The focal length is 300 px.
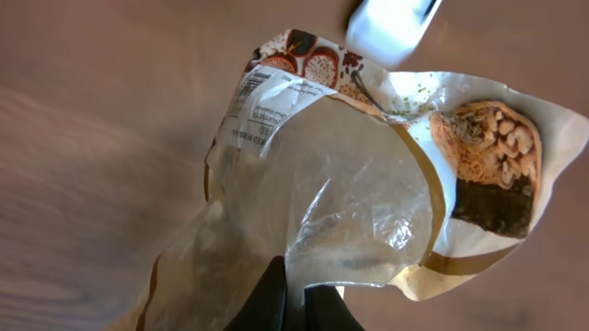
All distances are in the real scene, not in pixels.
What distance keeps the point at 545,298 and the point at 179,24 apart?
27.93 inches

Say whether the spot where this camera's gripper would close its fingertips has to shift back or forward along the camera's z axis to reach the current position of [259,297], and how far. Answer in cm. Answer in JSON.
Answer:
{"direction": "back", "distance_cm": 2.9}

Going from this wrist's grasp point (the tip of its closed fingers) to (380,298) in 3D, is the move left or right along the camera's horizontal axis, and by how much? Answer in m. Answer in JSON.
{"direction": "right", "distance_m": 0.116}

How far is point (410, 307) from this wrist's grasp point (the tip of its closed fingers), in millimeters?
396

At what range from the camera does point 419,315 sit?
0.419 metres

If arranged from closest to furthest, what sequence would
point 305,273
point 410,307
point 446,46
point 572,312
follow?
point 305,273, point 410,307, point 446,46, point 572,312

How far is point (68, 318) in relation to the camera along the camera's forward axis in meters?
0.283

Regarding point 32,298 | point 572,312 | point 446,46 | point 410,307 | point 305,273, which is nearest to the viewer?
point 305,273

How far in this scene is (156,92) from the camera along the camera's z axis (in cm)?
33.3

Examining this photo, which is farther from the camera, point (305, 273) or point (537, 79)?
point (537, 79)

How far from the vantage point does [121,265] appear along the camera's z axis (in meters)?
0.303

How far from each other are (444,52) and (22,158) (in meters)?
0.579

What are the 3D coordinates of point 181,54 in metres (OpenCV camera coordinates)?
(-0.133, -0.130, 0.347)

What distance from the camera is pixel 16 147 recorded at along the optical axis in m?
0.284

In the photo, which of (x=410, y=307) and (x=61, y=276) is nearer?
(x=61, y=276)

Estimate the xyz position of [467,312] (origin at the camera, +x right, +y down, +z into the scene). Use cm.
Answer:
(26.0, 22.1, 44.8)

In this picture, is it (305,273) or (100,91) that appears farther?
(100,91)

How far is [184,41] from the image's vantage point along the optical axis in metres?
0.350

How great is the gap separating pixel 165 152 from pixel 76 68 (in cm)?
12.3

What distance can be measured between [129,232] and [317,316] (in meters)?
0.308

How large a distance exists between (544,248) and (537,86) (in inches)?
11.91

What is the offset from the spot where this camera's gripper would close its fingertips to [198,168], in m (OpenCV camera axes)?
(-0.109, -0.031, 0.244)

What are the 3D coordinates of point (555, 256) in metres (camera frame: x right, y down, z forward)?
(0.466, 0.163, 0.530)

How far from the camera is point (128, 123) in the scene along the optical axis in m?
0.320

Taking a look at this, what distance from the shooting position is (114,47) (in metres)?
0.323

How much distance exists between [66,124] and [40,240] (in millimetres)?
115

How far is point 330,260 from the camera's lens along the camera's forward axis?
0.243 ft
